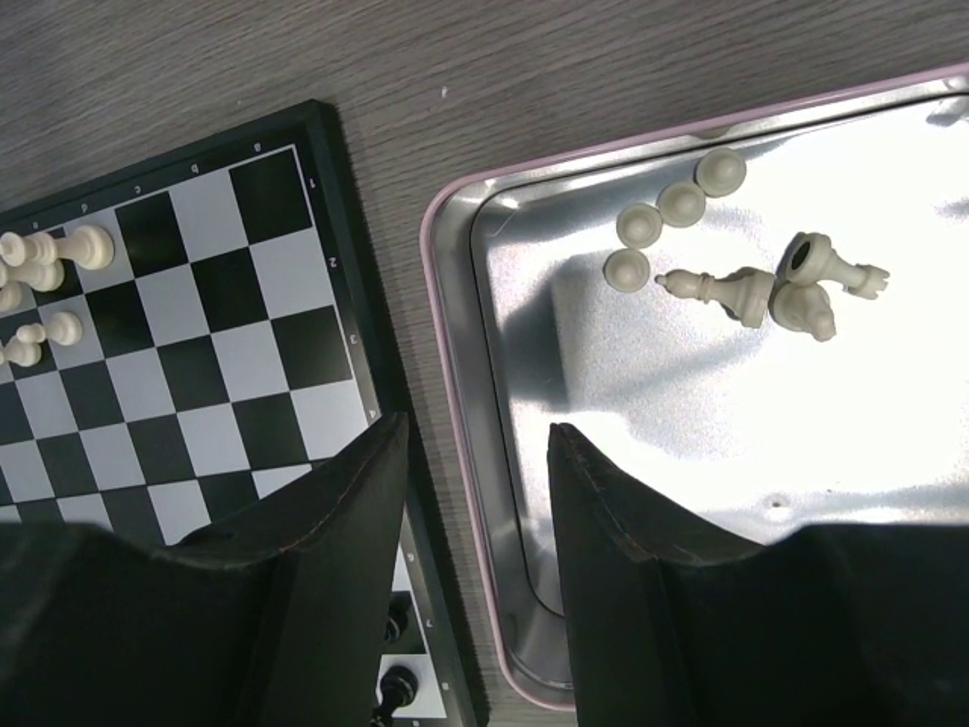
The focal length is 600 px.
Q1. Would you say the board at 233,359 is less than 60 millimeters from the gripper's fingertips? Return a boolean.
A1. False

Q2. whats the distance gripper tips -> the metal tray at 772,430
I need it in mm.
A2. 127 millimeters.

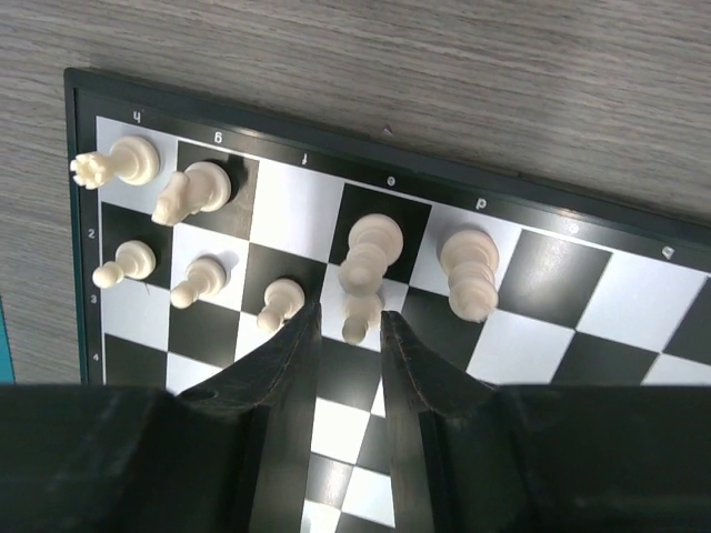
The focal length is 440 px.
Q3. Would you say the small cream pawn at 206,274 is less than 30 millimeters from the gripper's fingertips? Return a boolean.
A3. False

Q4. whats the distance gripper tips -> the board at 603,283
I need it in mm.
A4. 89 millimeters.

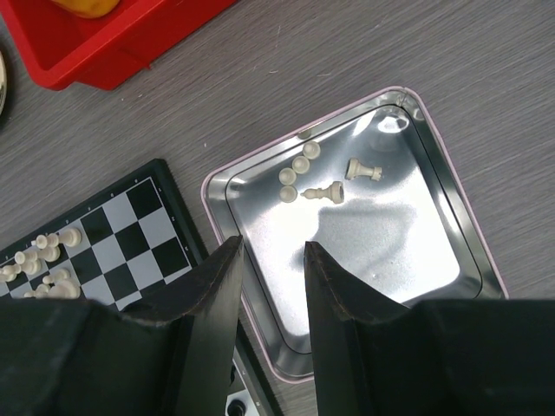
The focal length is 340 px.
Q5. Would you say the metal tray at 403,231 is less than 400 millimeters from the gripper's fingertips? Return a boolean.
A5. True

Q6. whats the distance gripper tips -> the board at 141,242
I need it in mm.
A6. 231 millimeters.

